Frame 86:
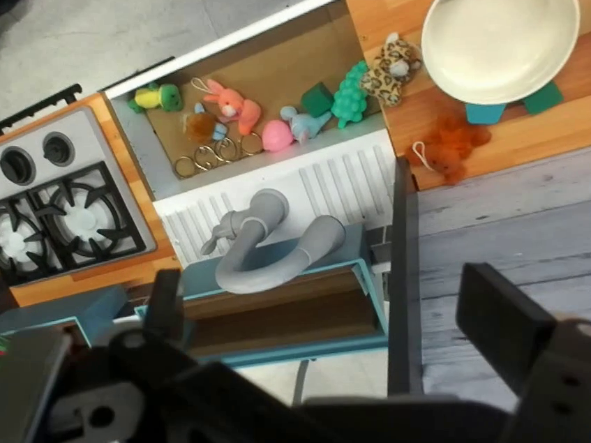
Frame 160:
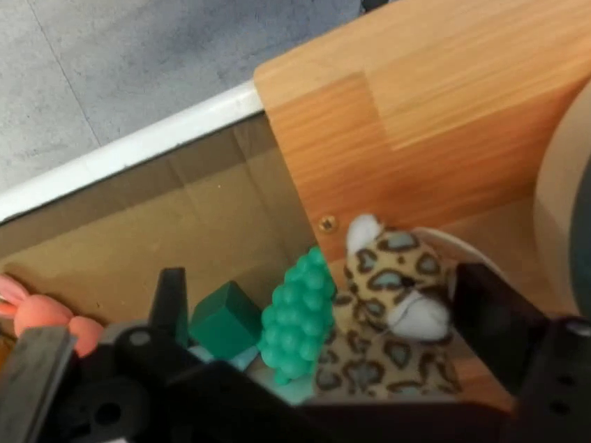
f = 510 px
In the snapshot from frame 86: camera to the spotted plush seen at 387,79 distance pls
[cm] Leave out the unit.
54.5
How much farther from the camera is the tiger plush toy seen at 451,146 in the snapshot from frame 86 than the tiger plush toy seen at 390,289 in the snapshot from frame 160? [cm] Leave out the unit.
38.5
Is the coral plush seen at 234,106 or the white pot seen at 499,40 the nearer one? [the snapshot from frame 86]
white pot
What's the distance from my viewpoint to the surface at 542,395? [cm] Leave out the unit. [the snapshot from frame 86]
9.2
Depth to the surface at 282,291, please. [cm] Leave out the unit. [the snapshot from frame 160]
28.1
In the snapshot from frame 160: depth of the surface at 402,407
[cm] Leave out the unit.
9.6
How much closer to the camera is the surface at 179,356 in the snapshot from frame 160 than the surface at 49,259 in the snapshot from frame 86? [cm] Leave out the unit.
67.0
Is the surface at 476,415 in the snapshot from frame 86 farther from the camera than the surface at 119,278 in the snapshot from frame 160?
No
